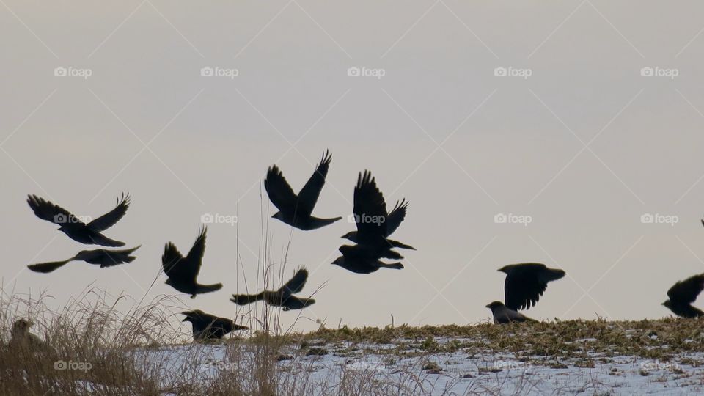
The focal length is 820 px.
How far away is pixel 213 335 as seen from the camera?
880cm

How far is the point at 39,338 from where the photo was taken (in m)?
6.85

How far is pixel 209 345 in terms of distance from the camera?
24.5 ft

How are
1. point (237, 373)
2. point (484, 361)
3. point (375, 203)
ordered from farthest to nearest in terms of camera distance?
point (375, 203) → point (484, 361) → point (237, 373)

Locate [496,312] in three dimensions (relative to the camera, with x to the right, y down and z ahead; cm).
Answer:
(191, 151, 1077)

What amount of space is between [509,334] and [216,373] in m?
3.84

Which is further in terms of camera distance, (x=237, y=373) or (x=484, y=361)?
(x=484, y=361)

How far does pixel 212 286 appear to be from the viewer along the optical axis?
32.8 feet

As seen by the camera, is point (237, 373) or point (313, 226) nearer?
point (237, 373)

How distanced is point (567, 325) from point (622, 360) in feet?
6.81

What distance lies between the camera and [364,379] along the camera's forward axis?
18.8ft

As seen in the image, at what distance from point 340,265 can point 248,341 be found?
4427 millimetres

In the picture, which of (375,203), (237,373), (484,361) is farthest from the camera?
(375,203)

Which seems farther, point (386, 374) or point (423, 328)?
point (423, 328)

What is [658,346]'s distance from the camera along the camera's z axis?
804 cm

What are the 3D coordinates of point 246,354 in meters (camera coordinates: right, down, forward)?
(-0.78, 1.17, 6.10)

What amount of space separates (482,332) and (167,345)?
157 inches

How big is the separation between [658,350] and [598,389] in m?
1.72

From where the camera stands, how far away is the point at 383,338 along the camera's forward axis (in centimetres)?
909

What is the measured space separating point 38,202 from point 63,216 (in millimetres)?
628

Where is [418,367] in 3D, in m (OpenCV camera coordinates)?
(0.58, 1.49, 7.16)

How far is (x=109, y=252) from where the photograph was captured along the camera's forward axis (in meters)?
10.7

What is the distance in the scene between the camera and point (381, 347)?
27.5 feet
